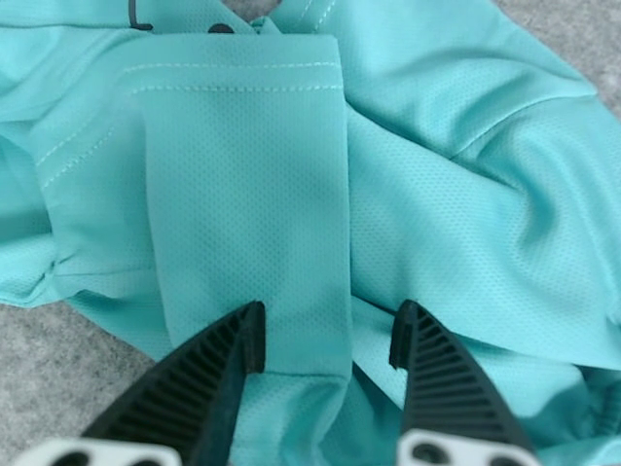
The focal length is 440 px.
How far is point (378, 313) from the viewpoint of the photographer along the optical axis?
0.13 m

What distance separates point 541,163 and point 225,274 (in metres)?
0.10

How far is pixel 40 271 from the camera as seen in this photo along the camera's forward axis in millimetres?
144

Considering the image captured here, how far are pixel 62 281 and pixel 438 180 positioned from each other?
12.0 centimetres

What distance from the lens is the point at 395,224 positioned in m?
0.14

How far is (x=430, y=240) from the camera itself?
0.13 m

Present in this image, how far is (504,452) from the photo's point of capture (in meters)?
0.07

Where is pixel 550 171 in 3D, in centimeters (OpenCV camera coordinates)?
(7.3, -1.9, 13.4)

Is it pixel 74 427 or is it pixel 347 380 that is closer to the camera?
pixel 347 380

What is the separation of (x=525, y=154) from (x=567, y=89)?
1.06 inches

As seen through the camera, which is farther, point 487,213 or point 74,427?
point 74,427

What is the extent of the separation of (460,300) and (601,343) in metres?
0.05

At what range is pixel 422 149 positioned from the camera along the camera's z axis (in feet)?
0.44

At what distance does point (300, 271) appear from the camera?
0.13 meters

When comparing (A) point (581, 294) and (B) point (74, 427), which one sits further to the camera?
(B) point (74, 427)

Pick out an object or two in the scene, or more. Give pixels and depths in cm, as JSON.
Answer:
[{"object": "flat teal sleeve", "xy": [242, 195], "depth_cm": 12.5}]

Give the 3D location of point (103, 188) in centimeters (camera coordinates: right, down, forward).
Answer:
(-6.5, -1.4, 14.0)

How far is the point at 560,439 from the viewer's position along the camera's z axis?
0.13 metres
